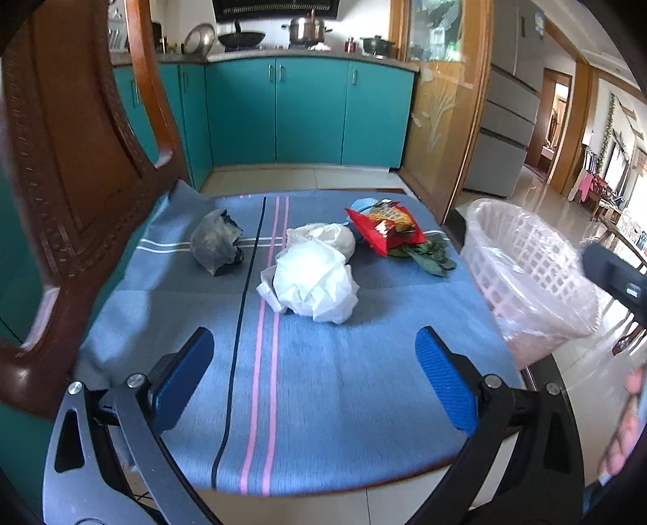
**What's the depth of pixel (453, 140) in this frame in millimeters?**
About 956 millimeters.

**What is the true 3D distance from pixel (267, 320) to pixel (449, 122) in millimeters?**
About 1261 millimeters.

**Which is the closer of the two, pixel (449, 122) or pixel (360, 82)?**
Pixel (449, 122).

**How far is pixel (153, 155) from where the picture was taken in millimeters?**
About 728 millimeters.

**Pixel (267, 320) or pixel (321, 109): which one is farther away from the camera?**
Pixel (321, 109).

